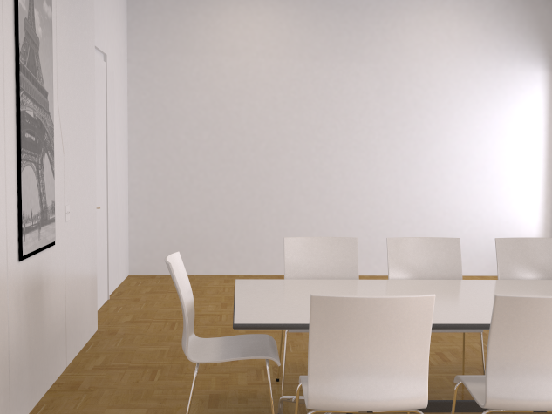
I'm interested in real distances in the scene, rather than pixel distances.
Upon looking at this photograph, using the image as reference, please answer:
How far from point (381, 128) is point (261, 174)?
1549 millimetres

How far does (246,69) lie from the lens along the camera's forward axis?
9.20 m

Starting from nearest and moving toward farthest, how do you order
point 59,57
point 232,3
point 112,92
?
point 59,57
point 112,92
point 232,3

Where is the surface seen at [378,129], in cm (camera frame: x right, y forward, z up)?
(123, 933, 93)

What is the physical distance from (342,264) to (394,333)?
1977mm

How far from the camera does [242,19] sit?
30.1 feet

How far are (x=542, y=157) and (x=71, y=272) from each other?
6.26 metres

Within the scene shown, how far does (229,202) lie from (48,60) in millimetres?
4802

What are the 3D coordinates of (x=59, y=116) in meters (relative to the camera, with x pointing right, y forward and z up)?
(-1.41, 5.01, 0.59)

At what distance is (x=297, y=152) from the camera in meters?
9.29

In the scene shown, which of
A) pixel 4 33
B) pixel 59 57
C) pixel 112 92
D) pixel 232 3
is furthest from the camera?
pixel 232 3

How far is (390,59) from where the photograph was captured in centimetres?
928

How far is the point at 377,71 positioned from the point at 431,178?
4.71ft

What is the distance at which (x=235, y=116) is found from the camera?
30.3ft

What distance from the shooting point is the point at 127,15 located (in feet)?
29.9

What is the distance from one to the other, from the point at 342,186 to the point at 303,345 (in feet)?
12.2

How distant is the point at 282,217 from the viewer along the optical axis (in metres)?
9.34

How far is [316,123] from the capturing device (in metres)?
9.29

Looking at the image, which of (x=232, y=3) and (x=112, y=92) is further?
(x=232, y=3)

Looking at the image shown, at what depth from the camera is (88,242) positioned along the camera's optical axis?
19.6 ft

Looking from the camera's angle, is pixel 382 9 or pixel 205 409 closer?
pixel 205 409

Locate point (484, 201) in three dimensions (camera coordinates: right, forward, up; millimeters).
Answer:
(2527, 9440, 63)

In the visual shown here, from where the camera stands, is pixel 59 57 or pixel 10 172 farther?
pixel 59 57
